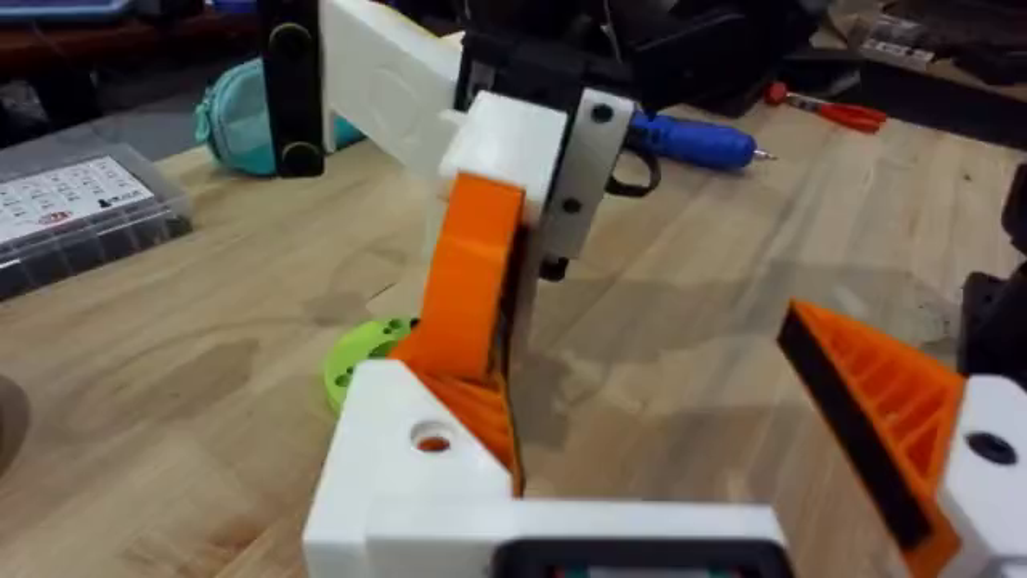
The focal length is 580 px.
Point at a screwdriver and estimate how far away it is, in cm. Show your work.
Position in the image: (708, 145)
Edges: (698, 164), (705, 122)
Apparent size = √((705 − 698)² + (164 − 122)²) = 43 px
Physical size ≈ 4.7 cm
Distance = focal length × physical size ÷ apparent size = 580 × 4.7 ÷ 43 = 63.4 cm
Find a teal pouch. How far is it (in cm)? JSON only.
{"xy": [233, 129], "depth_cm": 54.0}
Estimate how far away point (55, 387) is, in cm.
35.7
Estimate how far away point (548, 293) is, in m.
0.464
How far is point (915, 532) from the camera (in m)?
0.110
